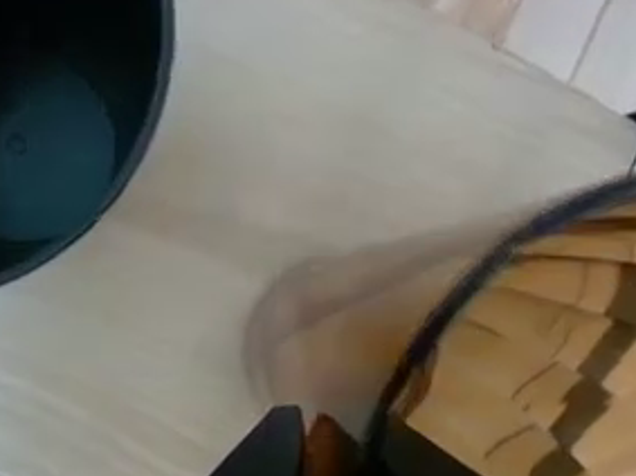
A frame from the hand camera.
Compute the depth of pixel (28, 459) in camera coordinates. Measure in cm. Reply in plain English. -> The depth of pixel (28, 459) is 22.3 cm.
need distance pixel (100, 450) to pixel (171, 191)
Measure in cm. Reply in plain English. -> Measured point to point, pixel (100, 450) and pixel (171, 191) are 8.9 cm apart.
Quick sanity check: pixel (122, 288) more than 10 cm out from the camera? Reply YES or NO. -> YES
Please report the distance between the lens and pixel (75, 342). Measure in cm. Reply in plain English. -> Pixel (75, 342) has a depth from the camera of 22.9 cm.
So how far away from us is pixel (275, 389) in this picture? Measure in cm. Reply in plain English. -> Pixel (275, 389) appears at a camera distance of 24.3 cm.
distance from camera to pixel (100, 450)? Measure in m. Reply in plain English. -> The camera sees pixel (100, 450) at a depth of 0.229 m.
